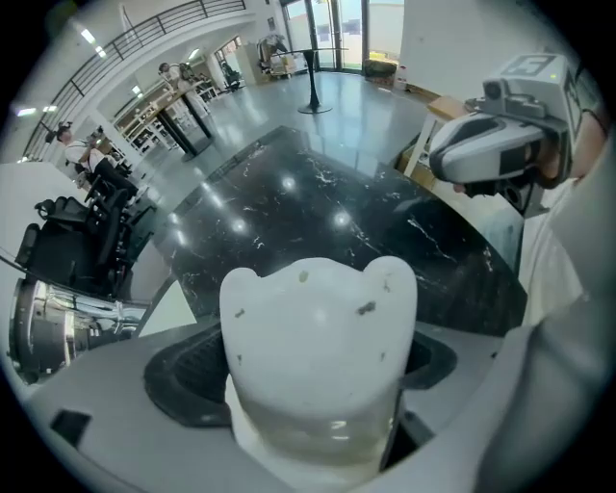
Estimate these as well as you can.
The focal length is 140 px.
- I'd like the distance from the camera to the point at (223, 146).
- around 51.3 inches
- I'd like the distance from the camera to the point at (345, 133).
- around 44.2 inches
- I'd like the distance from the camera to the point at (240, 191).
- around 7.0 inches
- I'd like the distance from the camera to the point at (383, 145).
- around 40.2 inches
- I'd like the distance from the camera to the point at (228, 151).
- around 49.0 inches
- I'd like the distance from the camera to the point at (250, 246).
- around 5.7 inches
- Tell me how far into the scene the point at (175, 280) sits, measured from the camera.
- around 5.7 inches
